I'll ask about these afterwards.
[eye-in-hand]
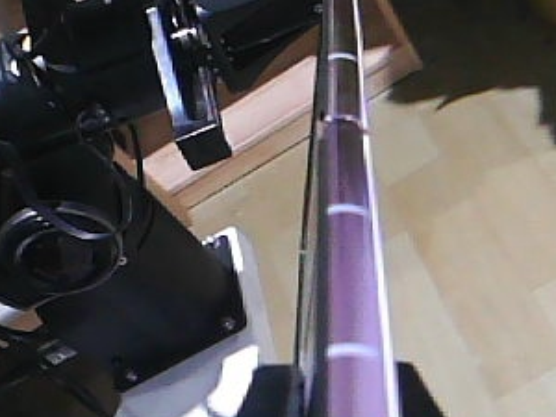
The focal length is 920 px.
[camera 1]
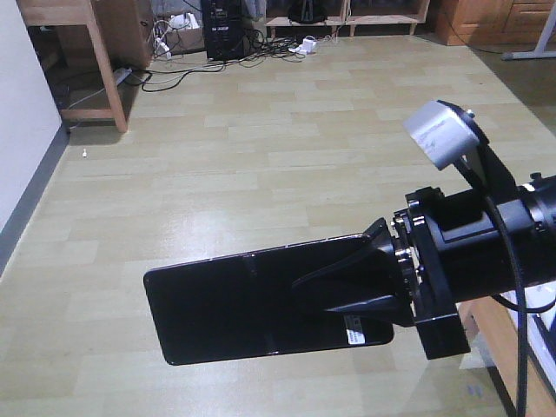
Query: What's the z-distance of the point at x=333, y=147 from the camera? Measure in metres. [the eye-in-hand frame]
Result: 0.142 m
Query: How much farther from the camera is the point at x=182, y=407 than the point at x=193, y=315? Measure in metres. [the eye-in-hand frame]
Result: 0.098 m
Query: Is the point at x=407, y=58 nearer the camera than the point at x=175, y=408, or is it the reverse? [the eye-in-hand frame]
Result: the point at x=175, y=408
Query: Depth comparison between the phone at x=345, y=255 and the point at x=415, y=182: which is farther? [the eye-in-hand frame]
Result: the point at x=415, y=182
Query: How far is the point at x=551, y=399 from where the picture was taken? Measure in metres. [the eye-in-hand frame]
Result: 1.282 m
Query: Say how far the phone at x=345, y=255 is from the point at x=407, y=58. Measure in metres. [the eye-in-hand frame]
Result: 1.759 m
